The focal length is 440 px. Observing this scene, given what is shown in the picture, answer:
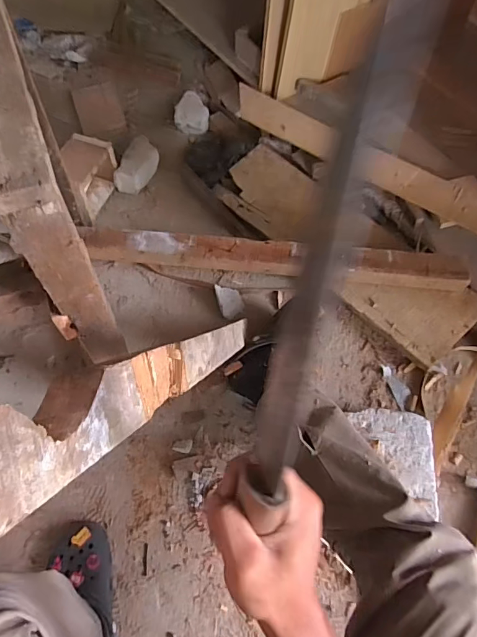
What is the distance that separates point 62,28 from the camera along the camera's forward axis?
1472 mm

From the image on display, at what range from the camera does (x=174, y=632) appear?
0.665m

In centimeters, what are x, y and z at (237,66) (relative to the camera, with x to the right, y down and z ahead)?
(-0.9, -74.3, 134.9)

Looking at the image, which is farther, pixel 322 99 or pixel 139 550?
pixel 322 99

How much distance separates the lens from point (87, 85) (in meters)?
1.352

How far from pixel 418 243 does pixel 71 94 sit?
3.564 ft

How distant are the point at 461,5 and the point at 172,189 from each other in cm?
108.4

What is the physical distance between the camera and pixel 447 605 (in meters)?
0.431

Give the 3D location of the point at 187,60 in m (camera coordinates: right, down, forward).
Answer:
(-0.165, -0.787, 1.385)

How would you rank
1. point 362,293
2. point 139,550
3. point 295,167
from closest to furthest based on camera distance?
point 139,550
point 362,293
point 295,167

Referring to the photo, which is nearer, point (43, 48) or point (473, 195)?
point (473, 195)

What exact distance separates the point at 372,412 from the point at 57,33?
5.010 feet

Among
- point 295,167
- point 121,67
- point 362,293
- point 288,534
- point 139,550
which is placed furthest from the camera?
point 121,67

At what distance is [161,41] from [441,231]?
1.068 meters

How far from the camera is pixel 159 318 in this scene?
3.182 feet

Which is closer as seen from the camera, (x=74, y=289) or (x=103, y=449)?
(x=103, y=449)

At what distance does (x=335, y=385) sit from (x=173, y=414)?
1.082 ft

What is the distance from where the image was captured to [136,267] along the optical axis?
102.5cm

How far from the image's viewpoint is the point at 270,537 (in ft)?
0.903

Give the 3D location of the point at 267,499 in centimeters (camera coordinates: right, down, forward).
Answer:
(1.7, 11.1, 26.3)

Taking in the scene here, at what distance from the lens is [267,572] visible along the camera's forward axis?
0.865 feet

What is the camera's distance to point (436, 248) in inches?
40.54

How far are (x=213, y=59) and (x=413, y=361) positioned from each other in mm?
1073
